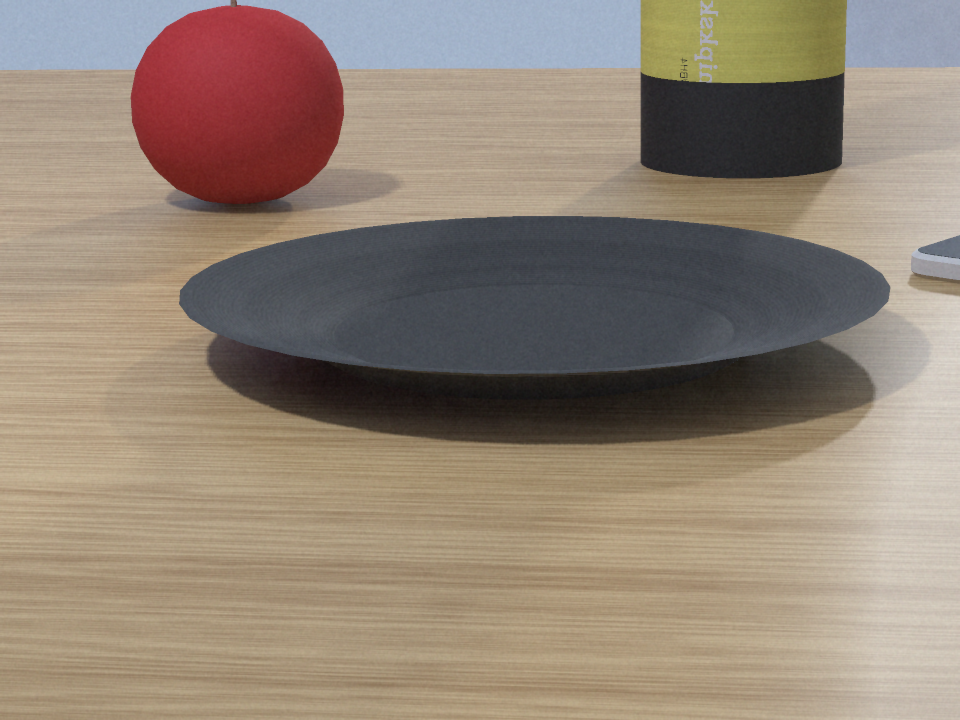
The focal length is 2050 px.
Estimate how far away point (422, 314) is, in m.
0.62
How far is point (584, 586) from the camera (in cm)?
40.8
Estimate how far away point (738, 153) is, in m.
0.86
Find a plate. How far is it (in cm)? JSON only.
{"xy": [534, 302], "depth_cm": 63.0}
